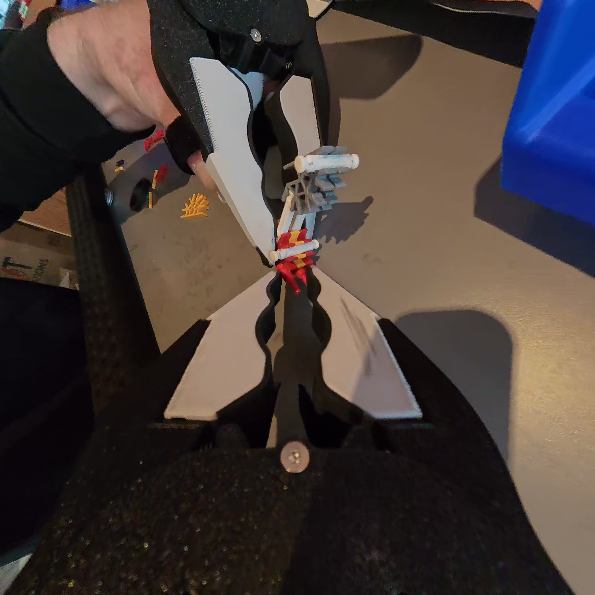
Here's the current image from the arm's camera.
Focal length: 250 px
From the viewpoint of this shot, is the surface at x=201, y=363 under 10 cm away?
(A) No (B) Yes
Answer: (B) Yes
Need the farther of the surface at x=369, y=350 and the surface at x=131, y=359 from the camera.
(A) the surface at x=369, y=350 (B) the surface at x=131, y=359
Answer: (B) the surface at x=131, y=359
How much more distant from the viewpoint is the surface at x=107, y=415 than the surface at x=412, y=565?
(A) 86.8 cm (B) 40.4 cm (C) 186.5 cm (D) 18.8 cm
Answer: (D) 18.8 cm
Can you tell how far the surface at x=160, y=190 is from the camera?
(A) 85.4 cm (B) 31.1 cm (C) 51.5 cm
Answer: (B) 31.1 cm
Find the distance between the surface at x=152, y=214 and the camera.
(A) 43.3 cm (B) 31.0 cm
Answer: (B) 31.0 cm
